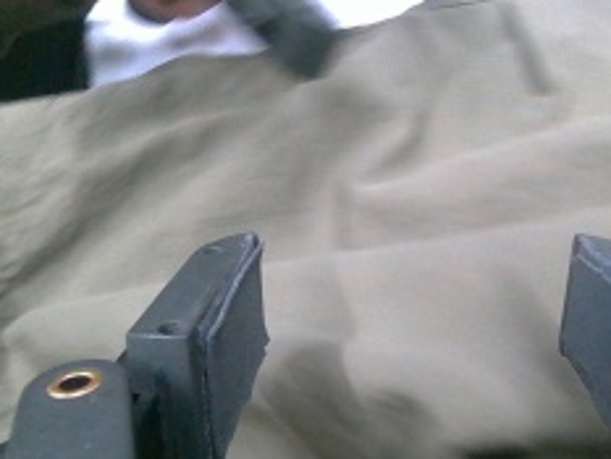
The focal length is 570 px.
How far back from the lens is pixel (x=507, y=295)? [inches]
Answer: 6.2
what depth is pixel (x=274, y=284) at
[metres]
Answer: 0.181
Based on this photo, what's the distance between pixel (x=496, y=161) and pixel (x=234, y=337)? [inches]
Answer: 5.6
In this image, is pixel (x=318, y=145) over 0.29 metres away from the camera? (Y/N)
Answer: N
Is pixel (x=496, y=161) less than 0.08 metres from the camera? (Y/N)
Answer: N
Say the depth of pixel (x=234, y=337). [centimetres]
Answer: 8.7
